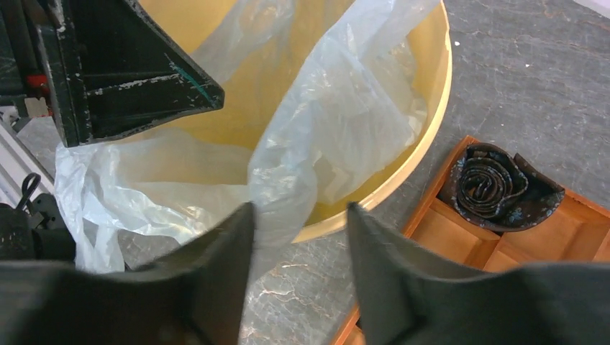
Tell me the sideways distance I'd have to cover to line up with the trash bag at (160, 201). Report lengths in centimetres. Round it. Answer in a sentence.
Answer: That's 7 cm left.
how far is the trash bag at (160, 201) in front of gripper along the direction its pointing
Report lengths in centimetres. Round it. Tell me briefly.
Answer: Estimated 1 cm.
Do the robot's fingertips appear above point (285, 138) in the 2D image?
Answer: No.
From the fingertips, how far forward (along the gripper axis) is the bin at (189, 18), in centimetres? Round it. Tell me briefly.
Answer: About 17 cm, forward only.
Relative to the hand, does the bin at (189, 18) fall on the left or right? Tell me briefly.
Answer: My answer: left.
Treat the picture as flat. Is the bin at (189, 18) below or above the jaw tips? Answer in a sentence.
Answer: In the picture, the bin at (189, 18) is above the jaw tips.
